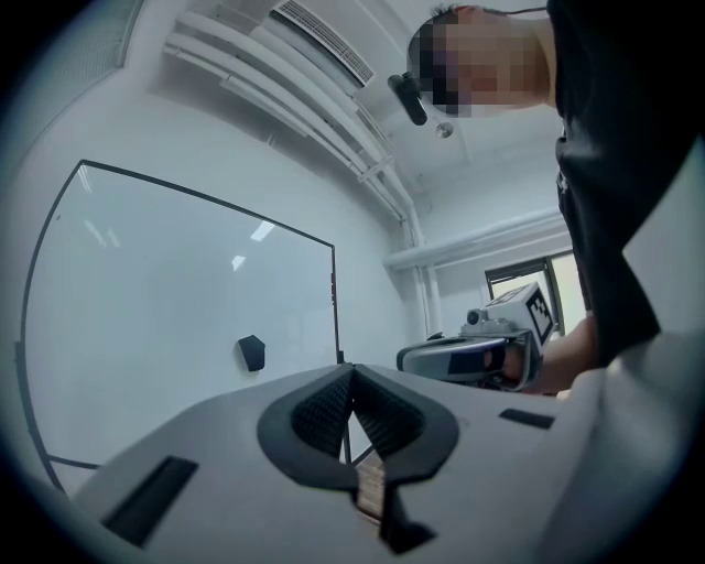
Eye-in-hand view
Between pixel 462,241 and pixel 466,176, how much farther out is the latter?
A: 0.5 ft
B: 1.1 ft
B
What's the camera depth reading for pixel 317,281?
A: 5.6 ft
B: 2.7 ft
B
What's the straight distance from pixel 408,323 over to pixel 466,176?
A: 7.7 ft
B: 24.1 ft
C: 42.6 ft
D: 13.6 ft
A
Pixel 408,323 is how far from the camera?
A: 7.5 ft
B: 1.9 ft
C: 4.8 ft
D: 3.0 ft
A
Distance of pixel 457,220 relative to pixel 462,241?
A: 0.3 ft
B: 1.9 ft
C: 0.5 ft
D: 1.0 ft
B
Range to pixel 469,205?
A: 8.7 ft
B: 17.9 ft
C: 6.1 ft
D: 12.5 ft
C
